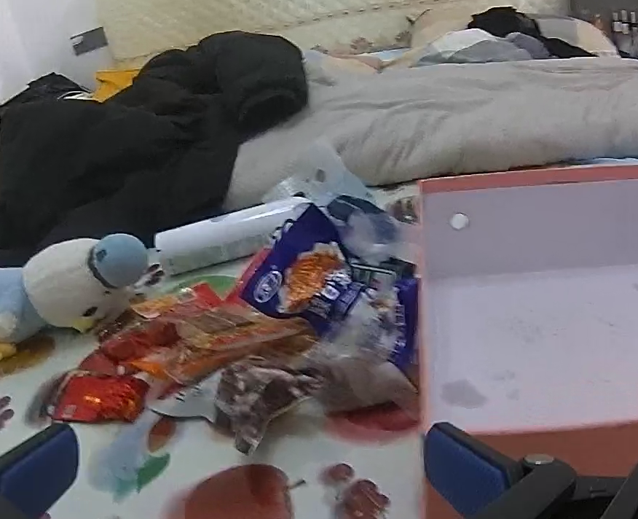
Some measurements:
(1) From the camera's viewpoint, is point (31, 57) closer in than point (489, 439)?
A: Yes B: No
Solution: B
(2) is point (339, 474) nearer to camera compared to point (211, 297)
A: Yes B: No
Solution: A
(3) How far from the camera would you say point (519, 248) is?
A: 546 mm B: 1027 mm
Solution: A
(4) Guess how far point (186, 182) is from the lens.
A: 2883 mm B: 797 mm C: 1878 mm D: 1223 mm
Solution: B
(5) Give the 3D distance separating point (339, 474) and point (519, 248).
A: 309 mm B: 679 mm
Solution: A
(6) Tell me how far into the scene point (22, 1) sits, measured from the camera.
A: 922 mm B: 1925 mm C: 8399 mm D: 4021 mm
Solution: B
